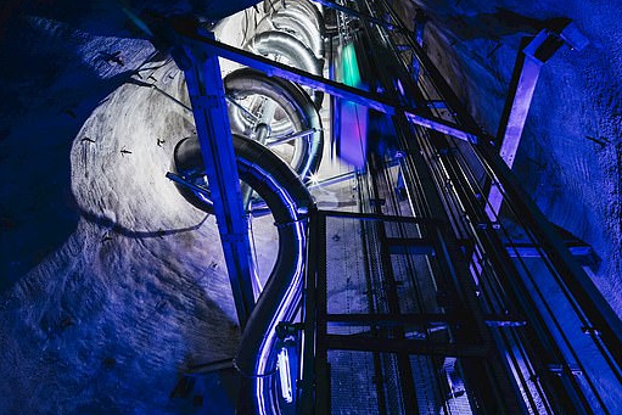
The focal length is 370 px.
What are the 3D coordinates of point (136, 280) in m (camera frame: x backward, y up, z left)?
(-4.97, -0.96, 2.30)

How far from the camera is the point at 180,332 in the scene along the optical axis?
16.7 ft

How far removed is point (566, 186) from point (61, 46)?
14.1 feet

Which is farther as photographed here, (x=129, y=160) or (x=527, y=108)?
(x=129, y=160)

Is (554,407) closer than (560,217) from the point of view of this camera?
Yes

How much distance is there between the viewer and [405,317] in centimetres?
238

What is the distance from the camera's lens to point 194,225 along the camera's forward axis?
6369mm

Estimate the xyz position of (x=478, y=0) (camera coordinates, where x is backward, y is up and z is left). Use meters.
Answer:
(-3.20, 1.82, -1.47)

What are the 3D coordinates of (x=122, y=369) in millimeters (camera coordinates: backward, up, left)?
(-4353, -1843, 2162)

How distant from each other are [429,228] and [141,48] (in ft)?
9.61

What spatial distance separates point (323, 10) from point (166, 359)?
10119mm

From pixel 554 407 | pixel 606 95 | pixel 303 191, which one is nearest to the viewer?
pixel 554 407

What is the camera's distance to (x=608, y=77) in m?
2.47

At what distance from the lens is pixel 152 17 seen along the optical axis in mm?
2909

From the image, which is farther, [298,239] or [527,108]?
[298,239]

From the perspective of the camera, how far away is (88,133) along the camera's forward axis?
4.25 m

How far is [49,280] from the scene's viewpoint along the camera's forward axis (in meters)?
3.93

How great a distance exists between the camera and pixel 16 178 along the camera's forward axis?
3.42 m

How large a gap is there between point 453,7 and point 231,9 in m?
2.18

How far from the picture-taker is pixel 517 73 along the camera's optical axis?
10.0ft

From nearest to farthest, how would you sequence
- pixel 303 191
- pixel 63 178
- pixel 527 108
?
pixel 527 108
pixel 63 178
pixel 303 191

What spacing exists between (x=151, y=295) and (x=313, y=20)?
7795 mm

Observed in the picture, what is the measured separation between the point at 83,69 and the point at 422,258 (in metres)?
5.21
